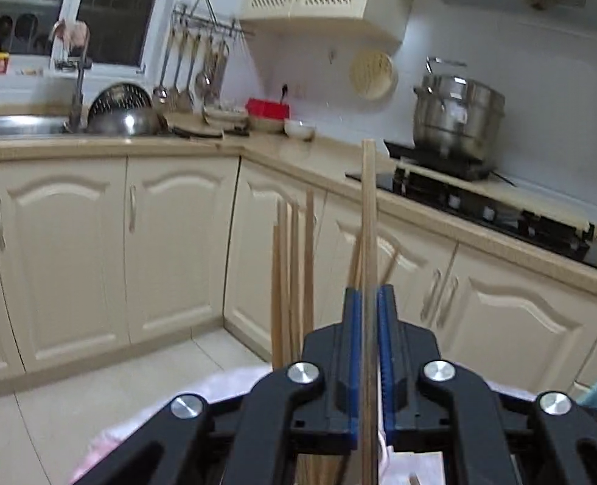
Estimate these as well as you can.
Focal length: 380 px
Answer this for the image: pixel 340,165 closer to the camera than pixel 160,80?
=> yes
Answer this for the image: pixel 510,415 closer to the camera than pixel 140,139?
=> yes
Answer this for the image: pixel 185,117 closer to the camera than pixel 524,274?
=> no
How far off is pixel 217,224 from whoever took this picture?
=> 1.35 m
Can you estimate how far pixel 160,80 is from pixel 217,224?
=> 0.75 m
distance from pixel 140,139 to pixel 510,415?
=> 1.16 m
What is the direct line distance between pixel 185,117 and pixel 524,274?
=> 1.47 m
